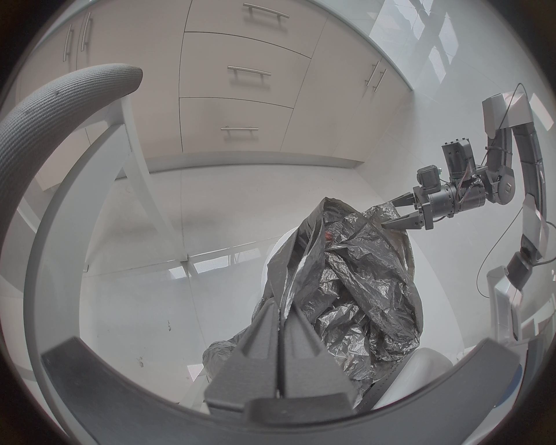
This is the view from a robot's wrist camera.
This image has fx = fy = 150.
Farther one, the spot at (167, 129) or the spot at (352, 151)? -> spot at (352, 151)
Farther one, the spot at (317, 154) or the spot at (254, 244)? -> spot at (317, 154)
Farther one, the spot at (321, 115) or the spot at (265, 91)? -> spot at (321, 115)
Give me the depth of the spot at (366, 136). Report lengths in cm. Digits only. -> 82.9
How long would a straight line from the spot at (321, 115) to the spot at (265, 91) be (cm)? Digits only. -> 30.6
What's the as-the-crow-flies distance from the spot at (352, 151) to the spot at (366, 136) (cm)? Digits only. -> 14.7
